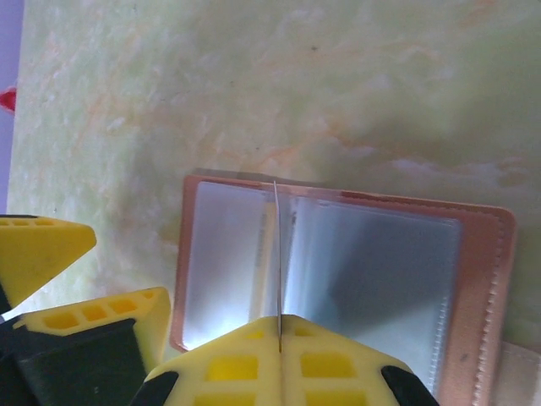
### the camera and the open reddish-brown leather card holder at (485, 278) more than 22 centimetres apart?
no

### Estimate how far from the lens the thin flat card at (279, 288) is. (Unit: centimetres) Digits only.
15.1

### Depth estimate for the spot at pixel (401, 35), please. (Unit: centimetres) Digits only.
12.6

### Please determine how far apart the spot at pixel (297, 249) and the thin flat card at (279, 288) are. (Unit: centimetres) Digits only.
2.0

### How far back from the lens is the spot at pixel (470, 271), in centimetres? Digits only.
10.7

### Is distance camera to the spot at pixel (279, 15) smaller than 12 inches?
yes

